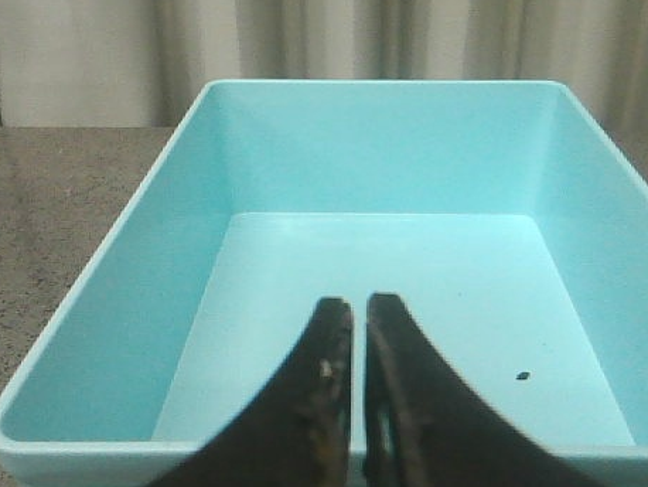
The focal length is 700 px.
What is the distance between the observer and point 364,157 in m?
0.48

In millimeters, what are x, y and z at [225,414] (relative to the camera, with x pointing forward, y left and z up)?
(338, 46, -79)

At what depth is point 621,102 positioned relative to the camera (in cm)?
66.8

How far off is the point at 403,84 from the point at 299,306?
16.1 centimetres

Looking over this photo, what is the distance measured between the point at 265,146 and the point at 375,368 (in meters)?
0.40

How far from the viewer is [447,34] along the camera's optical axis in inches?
24.31

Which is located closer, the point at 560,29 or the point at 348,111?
the point at 348,111

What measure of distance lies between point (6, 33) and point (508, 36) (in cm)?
46.0

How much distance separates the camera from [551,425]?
0.33 m

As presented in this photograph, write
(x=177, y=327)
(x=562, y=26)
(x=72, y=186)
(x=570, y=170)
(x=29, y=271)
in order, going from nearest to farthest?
(x=177, y=327) < (x=570, y=170) < (x=29, y=271) < (x=72, y=186) < (x=562, y=26)

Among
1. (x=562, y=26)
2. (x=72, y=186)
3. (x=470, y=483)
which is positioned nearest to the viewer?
(x=470, y=483)

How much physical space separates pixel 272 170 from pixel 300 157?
0.073 feet

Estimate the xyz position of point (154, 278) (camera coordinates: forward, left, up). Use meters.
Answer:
(0.335, 0.079, -0.016)

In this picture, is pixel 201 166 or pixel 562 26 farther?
pixel 562 26

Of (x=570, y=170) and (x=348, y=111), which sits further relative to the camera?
(x=348, y=111)

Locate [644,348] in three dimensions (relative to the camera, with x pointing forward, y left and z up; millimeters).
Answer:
(306, -140, -46)

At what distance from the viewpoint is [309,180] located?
0.49 meters

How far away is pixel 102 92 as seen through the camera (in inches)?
25.28

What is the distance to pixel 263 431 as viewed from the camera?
0.07m

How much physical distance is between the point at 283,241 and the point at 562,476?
1.337 feet

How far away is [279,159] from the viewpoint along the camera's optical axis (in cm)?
48.0

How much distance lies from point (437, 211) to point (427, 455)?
1.423ft

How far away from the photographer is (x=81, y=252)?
47.3 centimetres
